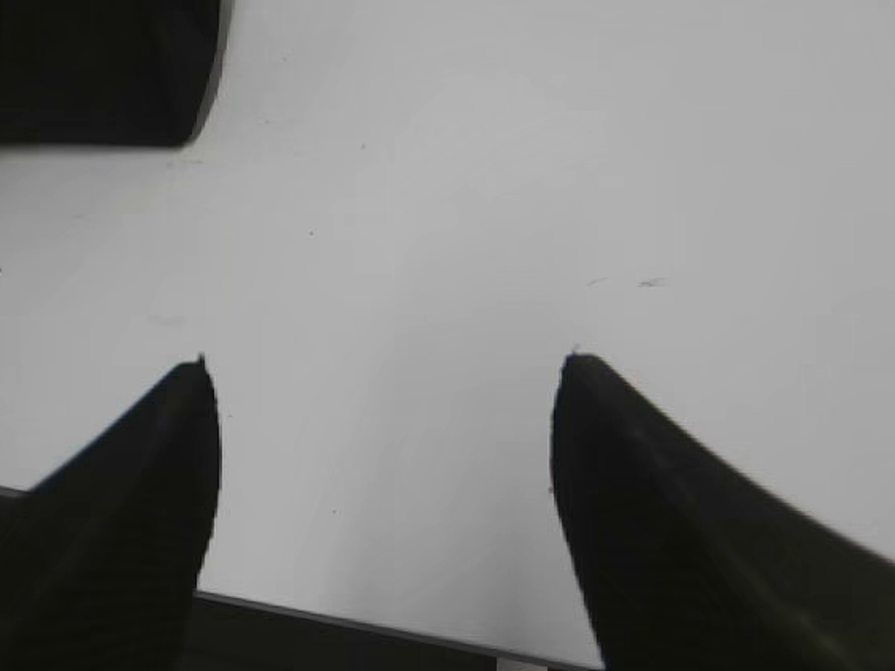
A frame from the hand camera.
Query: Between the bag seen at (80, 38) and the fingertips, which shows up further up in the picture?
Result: The bag seen at (80, 38).
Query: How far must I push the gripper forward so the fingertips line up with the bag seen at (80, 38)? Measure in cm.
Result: Approximately 29.1cm.
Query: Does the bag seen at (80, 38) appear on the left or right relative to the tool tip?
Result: Left.
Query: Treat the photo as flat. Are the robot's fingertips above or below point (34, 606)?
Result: Above.
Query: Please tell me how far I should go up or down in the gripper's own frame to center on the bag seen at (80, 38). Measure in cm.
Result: Up: 1.5cm.
